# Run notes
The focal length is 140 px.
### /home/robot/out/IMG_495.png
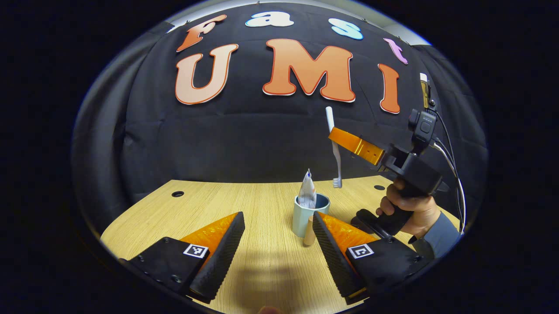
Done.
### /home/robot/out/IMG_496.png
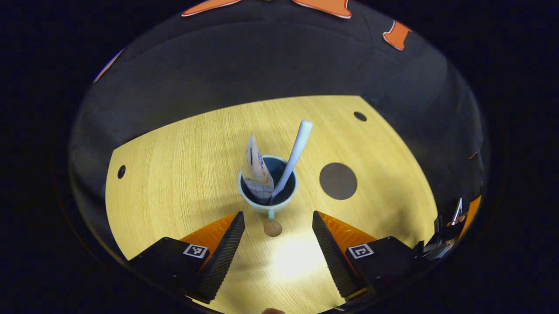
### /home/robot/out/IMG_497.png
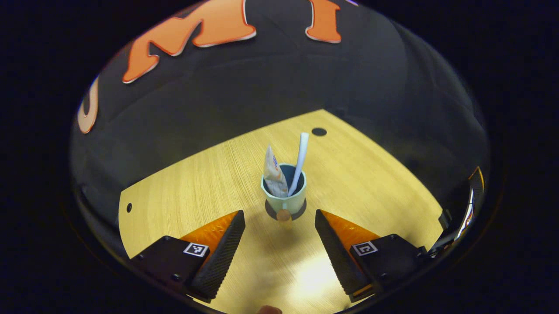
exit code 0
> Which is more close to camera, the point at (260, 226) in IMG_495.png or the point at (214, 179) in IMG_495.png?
The point at (260, 226) in IMG_495.png is closer to the camera.
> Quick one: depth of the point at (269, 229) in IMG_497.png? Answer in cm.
About 31.4 centimetres.
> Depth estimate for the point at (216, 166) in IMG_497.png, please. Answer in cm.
Depth: 46.6 centimetres.
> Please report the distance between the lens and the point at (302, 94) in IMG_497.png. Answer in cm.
It's roughly 49.1 centimetres from the lens.
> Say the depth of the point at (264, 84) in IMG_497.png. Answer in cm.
Depth: 39.8 centimetres.
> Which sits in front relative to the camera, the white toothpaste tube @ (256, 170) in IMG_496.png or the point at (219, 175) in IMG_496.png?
Going with the white toothpaste tube @ (256, 170) in IMG_496.png.
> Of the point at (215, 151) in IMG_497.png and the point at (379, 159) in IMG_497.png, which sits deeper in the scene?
Farther: the point at (215, 151) in IMG_497.png
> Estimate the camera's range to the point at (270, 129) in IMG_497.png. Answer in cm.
It's roughly 57.2 centimetres from the lens.
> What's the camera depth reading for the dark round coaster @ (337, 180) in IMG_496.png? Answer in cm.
About 32.5 centimetres from the camera.
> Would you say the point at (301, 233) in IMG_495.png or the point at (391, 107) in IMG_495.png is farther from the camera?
The point at (391, 107) in IMG_495.png is further.
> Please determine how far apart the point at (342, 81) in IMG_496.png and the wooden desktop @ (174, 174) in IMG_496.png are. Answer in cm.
Best guess: 60.6 centimetres.
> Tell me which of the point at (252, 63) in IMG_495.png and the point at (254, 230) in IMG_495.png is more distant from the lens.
The point at (252, 63) in IMG_495.png is further.
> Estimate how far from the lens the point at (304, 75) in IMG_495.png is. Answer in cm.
About 42.9 centimetres from the camera.
